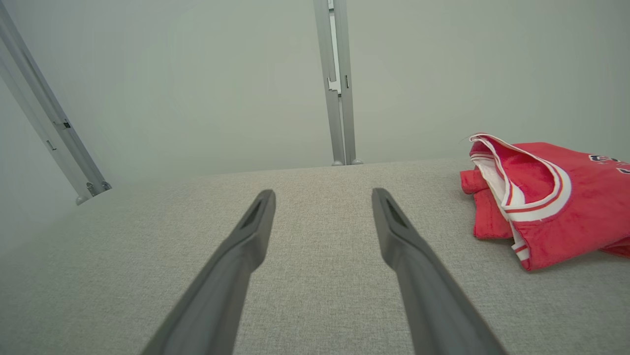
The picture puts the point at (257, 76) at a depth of 712 mm.
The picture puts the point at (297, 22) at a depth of 633 mm.
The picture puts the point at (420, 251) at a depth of 74 mm.
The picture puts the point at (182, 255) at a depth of 320 mm.
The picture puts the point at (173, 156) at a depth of 884 mm.
